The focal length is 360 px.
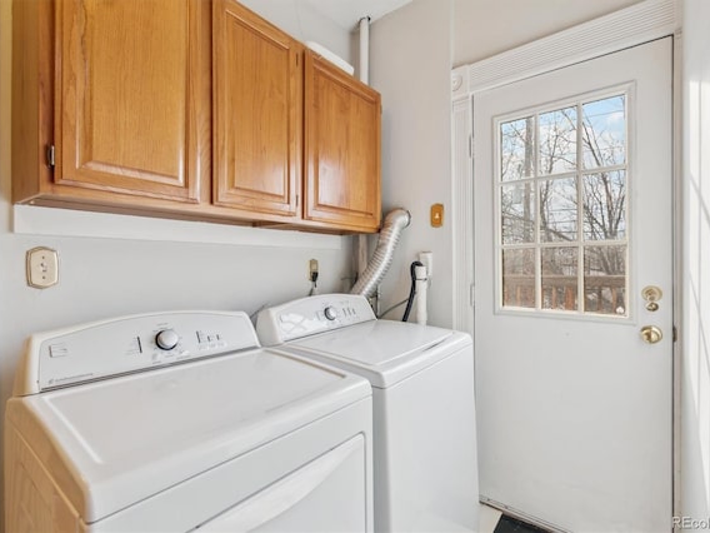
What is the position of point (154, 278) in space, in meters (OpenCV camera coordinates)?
(-0.78, 0.05, 1.40)

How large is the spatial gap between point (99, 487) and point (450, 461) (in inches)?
45.7

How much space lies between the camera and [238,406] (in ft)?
2.77

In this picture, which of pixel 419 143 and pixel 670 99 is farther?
pixel 419 143

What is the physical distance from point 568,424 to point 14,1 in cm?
255

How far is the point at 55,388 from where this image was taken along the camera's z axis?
3.02ft

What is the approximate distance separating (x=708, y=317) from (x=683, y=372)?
567mm

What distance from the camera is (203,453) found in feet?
2.15

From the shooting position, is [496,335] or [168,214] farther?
[496,335]

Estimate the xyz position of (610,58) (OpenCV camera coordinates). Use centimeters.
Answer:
(107, -87, 153)

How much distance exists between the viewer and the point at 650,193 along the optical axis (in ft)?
4.77

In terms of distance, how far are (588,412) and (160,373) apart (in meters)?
1.71

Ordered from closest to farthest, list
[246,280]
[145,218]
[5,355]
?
[5,355]
[145,218]
[246,280]

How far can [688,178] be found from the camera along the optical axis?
129 cm

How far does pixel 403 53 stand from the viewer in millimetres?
2082

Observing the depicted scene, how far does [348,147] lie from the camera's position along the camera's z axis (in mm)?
1770

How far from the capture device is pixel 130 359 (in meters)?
1.07

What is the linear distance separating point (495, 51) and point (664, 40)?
0.66m

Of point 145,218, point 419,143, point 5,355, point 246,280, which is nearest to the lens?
point 5,355

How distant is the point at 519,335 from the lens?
1.77 metres

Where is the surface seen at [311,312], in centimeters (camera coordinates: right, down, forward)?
(-20, 21, 165)

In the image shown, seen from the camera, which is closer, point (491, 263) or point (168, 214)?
point (168, 214)

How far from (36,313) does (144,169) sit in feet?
1.92
